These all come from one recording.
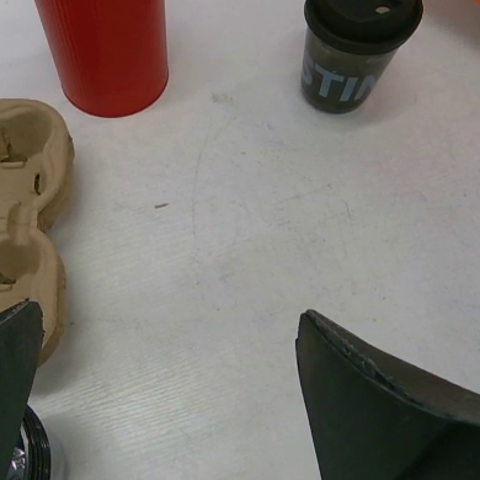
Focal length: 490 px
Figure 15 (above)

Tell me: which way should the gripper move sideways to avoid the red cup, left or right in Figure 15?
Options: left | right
right
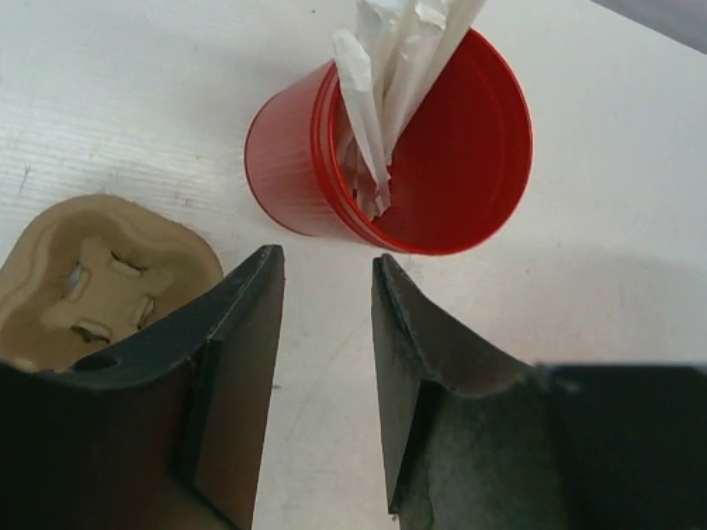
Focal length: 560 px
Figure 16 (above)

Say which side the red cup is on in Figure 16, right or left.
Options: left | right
right
